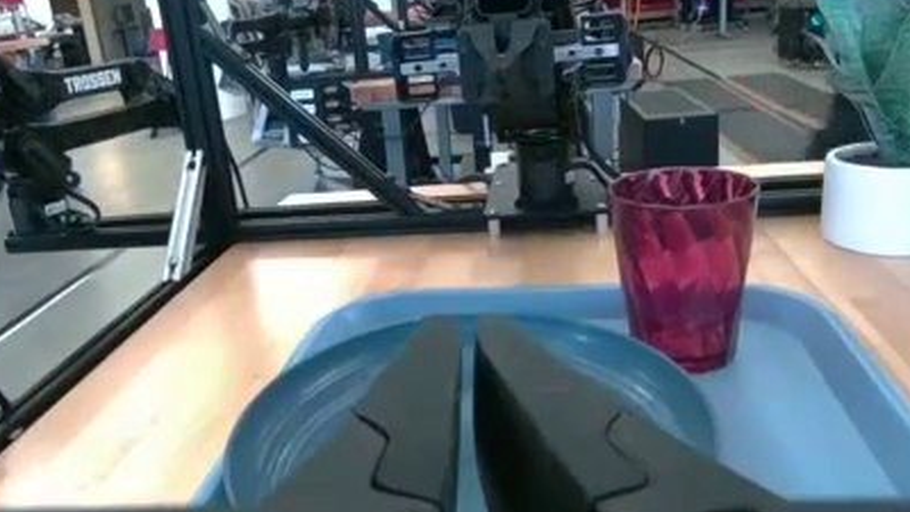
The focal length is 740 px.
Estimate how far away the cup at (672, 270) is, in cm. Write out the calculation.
Actual size ≈ 7.2 cm
Opposite edges: (619, 270), (745, 270)
Size in pixels = 745 - 619 = 126 px
Distance from the camera = focal length * actual size / size in pixels = 740 * 7.2 / 126 = 42.3 cm
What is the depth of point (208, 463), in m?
0.423
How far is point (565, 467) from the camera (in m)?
0.067
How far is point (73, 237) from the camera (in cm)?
83.3
